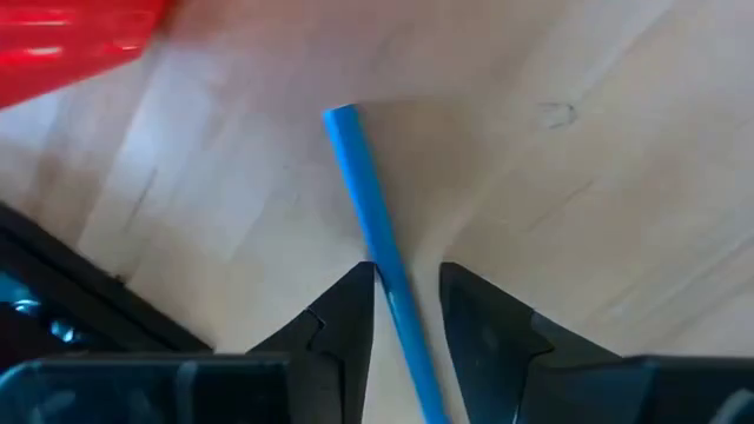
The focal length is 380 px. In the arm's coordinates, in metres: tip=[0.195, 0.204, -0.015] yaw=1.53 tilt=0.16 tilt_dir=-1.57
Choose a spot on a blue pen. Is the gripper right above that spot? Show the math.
Blue pen: pixel (376, 240)
Going straight down, the gripper lands at: (414, 281)
Offset right in the picture: about -0.011 m
Offset up in the picture: about 0.013 m
Picture right, in the arm's axes = (cos(yaw), sin(yaw)) = (cos(1.53), sin(1.53)) = (0.041, 0.999)
Picture up, in the arm's axes = (-sin(yaw), cos(yaw)) = (-0.999, 0.041)
Move = offset right * picture right + offset up * picture up = -0.011 * (0.041, 0.999) + 0.013 * (-0.999, 0.041) = (-0.013, -0.010) m
Goal = tip + move = (0.195, 0.204) + (-0.013, -0.010) = (0.182, 0.194) m
Length of the move = sqrt((-0.013)^2 + (-0.010)^2) = 0.016 m
Lined up (within 0.02 m)? 0.016 < 0.02, so yes
